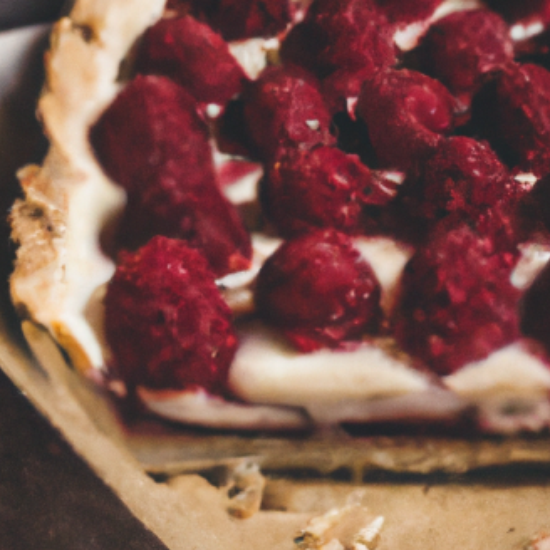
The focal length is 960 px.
the raspberry at x=168, y=171 estimated length: 0.029 m.
